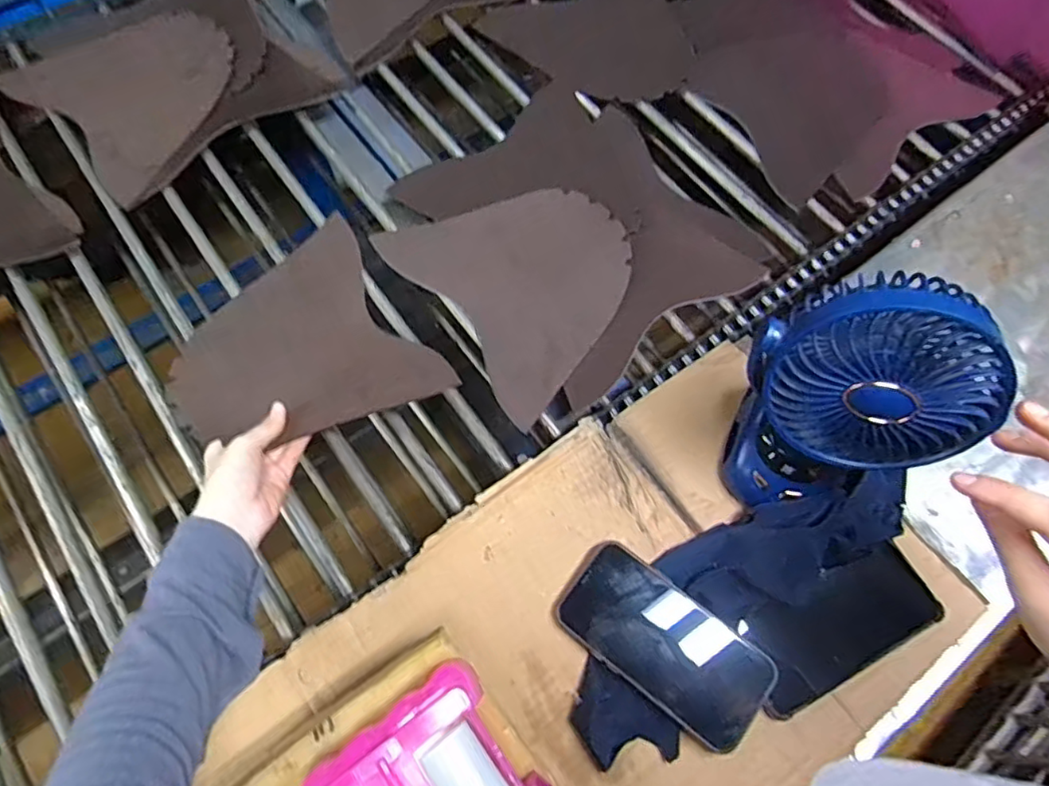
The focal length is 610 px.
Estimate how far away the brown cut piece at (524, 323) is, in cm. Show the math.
Opposite edges: (374, 235), (529, 430)
Physical size across the line of sight ~ 25.8 cm
Size in the image = sqrt((529 - 374)**2 + (430 - 235)**2) = 249 px
Depth = focal length * physical size / size in the image = 610 * 25.8 / 249 = 63.2 cm
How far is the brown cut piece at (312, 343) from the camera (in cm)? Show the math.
Opposite edges: (169, 397), (361, 257)
Physical size across the line of sight ~ 22.4 cm
Size in the image = sqrt((361 - 169)**2 + (397 - 257)**2) = 238 px
Depth = focal length * physical size / size in the image = 610 * 22.4 / 238 = 57.4 cm
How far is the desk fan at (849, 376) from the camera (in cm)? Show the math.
Opposite edges: (721, 460), (1017, 370)
Physical size across the line of sight ~ 22.8 cm
Size in the image = sqrt((1017 - 721)**2 + (460 - 370)**2) = 309 px
Depth = focal length * physical size / size in the image = 610 * 22.8 / 309 = 45.0 cm
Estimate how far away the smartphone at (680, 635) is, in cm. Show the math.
Opposite edges: (574, 573), (756, 716)
Physical size across the line of sight ~ 18.3 cm
Size in the image = sqrt((756 - 574)**2 + (716 - 573)**2) = 231 px
Depth = focal length * physical size / size in the image = 610 * 18.3 / 231 = 48.3 cm
